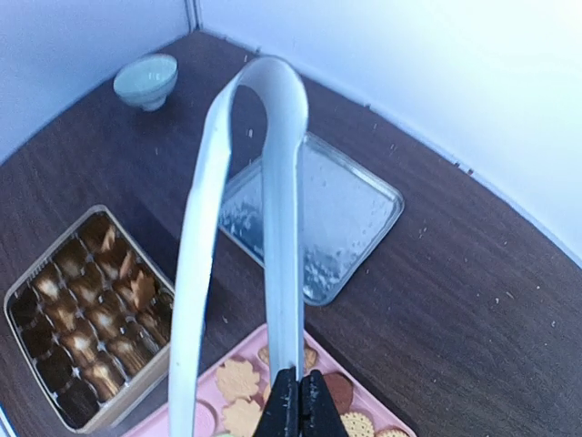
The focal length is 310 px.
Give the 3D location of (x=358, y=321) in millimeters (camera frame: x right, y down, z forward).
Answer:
(67, 112, 313)

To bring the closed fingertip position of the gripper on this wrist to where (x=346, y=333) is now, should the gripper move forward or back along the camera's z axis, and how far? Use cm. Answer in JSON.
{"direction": "forward", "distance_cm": 21.4}

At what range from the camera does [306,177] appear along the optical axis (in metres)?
0.399

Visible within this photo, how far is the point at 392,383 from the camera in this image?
0.916ft

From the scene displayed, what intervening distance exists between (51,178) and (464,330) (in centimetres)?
62.4

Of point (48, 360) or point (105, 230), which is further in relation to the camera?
point (105, 230)

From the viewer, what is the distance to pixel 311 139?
0.428 m

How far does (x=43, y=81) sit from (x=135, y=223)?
408mm

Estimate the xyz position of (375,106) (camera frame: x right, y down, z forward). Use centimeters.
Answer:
(13.8, -19.1, 50.0)

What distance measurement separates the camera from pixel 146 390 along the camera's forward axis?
0.256 metres

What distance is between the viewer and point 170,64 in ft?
1.445

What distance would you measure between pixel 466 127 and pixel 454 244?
185mm

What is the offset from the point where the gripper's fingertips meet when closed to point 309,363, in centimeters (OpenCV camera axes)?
(1.2, 8.8, 18.5)

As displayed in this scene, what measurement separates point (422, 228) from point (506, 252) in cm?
14.0

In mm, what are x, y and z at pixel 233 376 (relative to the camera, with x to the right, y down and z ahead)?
(-60, 153, 265)

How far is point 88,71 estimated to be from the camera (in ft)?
1.634

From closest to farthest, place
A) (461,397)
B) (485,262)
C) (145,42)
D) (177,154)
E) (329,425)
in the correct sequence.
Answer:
(329,425) < (461,397) < (485,262) < (177,154) < (145,42)

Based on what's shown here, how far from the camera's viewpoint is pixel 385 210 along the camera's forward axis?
0.379 metres

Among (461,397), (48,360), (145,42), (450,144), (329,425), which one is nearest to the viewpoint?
(329,425)

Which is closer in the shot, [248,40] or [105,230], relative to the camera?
[105,230]

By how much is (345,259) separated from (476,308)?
7.07 inches

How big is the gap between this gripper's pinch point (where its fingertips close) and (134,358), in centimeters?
23.0

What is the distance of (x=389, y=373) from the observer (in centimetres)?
28.5

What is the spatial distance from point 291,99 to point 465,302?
341mm

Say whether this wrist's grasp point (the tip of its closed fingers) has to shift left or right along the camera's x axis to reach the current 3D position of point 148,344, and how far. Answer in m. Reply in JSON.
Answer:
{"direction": "left", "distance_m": 0.141}

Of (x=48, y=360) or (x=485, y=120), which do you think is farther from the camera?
(x=485, y=120)

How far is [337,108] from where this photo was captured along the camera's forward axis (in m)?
0.478
